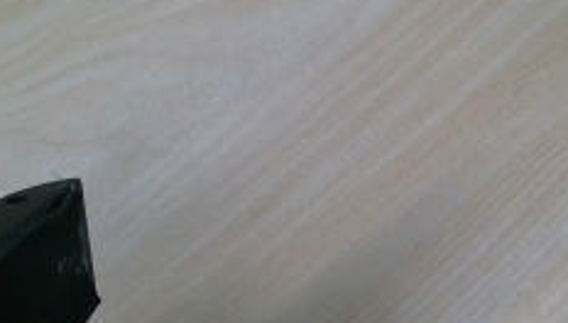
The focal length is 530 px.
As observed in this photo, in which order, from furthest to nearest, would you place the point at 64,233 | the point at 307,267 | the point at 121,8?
the point at 121,8 > the point at 307,267 > the point at 64,233

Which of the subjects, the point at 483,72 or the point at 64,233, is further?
the point at 483,72

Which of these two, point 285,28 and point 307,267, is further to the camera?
point 285,28

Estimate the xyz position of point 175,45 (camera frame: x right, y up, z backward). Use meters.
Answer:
(-0.031, 0.033, -0.158)

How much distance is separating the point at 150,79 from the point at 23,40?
36 millimetres

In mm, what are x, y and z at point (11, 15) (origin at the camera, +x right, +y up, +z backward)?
(-76, 40, -155)

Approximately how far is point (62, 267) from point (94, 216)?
0.194ft

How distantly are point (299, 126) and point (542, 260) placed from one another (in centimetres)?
7.9

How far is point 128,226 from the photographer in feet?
0.452

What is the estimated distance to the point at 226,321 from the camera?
0.431 ft

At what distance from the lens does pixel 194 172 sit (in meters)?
0.145

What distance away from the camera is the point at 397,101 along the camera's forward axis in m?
0.160

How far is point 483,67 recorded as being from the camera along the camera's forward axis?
0.168 meters

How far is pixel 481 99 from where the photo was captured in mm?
164

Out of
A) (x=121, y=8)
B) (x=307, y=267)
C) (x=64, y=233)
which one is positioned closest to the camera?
(x=64, y=233)

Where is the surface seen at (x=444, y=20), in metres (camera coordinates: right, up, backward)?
(0.052, 0.045, -0.173)

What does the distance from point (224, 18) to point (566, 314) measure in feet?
0.429

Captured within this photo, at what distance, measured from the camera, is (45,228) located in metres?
0.076

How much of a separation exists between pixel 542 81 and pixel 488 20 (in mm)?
27

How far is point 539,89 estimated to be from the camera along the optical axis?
0.550 ft

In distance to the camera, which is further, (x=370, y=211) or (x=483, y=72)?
(x=483, y=72)

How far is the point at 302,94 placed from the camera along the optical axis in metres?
0.157
